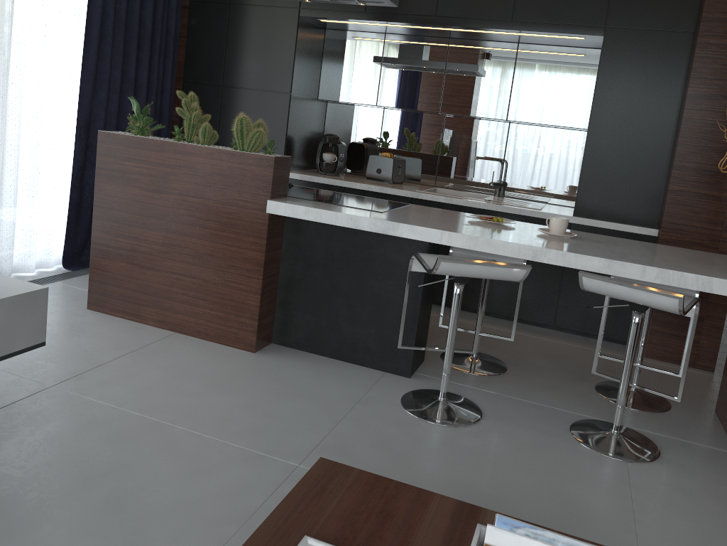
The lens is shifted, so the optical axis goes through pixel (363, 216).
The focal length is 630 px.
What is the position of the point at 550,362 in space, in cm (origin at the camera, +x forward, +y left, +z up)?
(347, -103, -80)

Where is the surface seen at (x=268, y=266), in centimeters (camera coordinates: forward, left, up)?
(305, 46, -24)

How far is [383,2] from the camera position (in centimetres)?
329

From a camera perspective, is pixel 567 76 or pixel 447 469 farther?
pixel 567 76

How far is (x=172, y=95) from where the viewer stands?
4.86 meters

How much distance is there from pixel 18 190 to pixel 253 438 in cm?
244

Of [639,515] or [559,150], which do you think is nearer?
[639,515]

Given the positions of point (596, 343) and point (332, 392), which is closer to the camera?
point (332, 392)

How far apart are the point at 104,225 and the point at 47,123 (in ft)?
3.38

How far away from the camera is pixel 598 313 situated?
156 inches

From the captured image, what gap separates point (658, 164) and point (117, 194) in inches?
122

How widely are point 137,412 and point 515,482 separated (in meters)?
1.40

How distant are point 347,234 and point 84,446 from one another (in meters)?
1.44

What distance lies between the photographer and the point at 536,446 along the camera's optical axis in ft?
8.10

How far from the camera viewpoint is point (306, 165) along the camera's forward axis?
16.3 feet

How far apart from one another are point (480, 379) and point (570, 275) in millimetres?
1251

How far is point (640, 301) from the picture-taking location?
2.32 metres

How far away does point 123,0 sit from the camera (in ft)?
13.7

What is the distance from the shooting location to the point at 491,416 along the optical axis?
8.82ft

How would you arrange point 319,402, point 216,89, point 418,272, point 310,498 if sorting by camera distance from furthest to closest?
point 216,89 → point 418,272 → point 319,402 → point 310,498

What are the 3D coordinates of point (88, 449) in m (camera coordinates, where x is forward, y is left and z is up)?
(2.06, 0.90, -0.76)

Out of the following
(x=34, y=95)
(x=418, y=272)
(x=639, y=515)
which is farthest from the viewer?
(x=34, y=95)

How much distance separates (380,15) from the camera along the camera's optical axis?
425 centimetres
